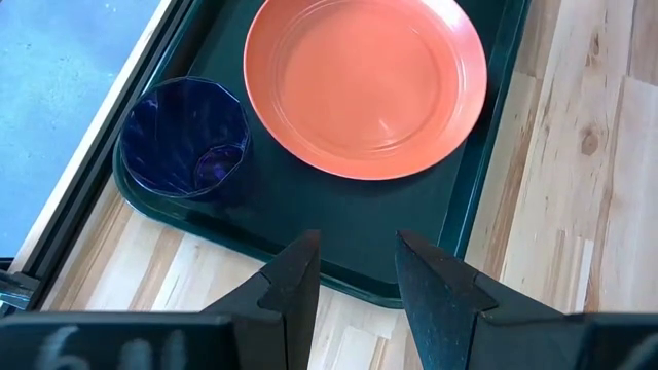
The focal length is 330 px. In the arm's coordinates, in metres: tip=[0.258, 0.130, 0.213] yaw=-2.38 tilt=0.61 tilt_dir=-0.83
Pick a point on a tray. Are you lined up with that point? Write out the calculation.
Tray: pixel (302, 199)
Going straight down, the gripper lands at: (339, 267)
Offset right in the picture ≈ -0.036 m
Offset up in the picture ≈ 0.068 m
Picture right, in the arm's axes = (cos(yaw), sin(yaw)) = (cos(-2.38), sin(-2.38)) = (-0.724, -0.690)
Picture up, in the arm's axes = (-sin(yaw), cos(yaw)) = (0.690, -0.724)
Move = offset right · picture right + offset up · picture up = -0.036 · (-0.724, -0.690) + 0.068 · (0.690, -0.724) = (0.073, -0.024) m
New position = tip + move = (0.258, 0.130) + (0.073, -0.024) = (0.331, 0.106) m
Length of the move = √(0.073² + (-0.024)²) = 0.077 m
Lined up (within 0.02 m)? 0.077 ≥ 0.02, so no
